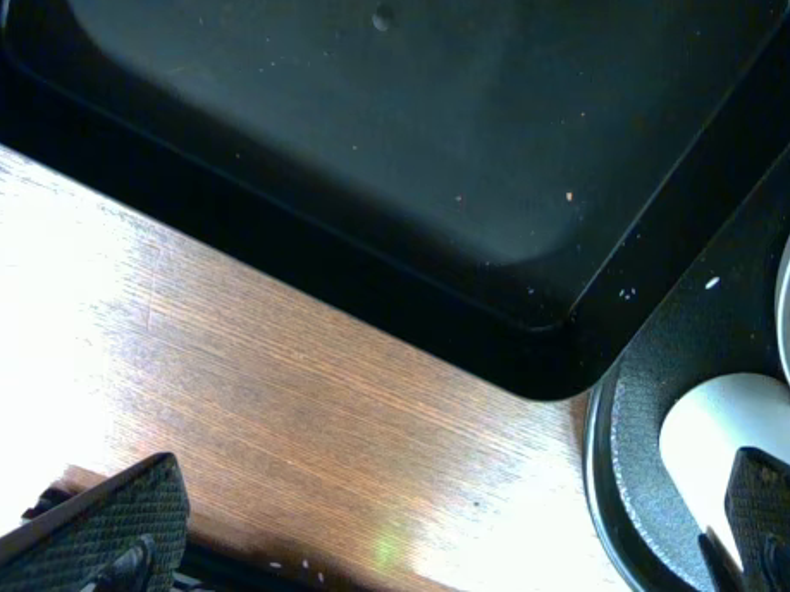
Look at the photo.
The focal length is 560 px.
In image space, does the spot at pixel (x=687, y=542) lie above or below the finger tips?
below
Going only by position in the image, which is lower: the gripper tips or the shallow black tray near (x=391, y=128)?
the gripper tips
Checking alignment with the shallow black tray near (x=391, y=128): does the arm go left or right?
left
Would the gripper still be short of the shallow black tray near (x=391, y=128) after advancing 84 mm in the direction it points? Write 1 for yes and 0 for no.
1
